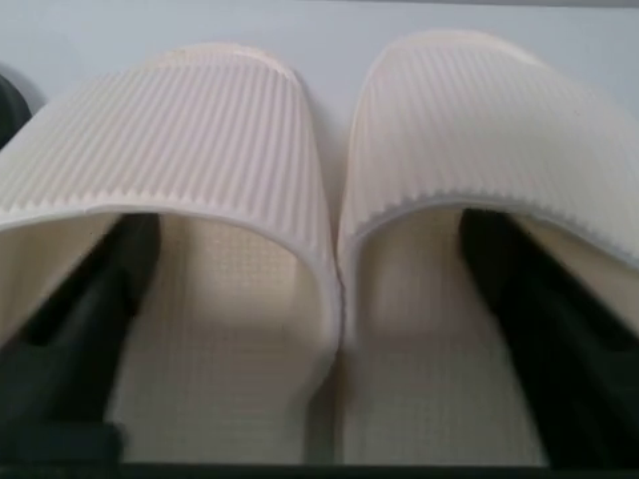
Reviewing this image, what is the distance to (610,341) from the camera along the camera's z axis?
87mm

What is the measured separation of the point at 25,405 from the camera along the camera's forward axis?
64mm

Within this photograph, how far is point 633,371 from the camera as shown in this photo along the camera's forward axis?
0.08 meters

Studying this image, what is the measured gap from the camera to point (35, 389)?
66 millimetres

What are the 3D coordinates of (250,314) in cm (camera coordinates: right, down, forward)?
(-2.3, 2.5, 14.5)

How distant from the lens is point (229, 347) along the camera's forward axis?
139 mm

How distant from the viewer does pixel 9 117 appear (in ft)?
0.50

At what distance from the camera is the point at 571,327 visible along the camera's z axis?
0.09m

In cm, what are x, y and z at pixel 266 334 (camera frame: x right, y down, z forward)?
(-1.8, 3.2, 14.3)

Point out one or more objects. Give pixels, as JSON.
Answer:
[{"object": "white slippers", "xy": [192, 133]}]

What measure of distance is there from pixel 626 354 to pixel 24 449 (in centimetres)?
10.1

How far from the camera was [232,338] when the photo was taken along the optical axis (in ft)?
0.46
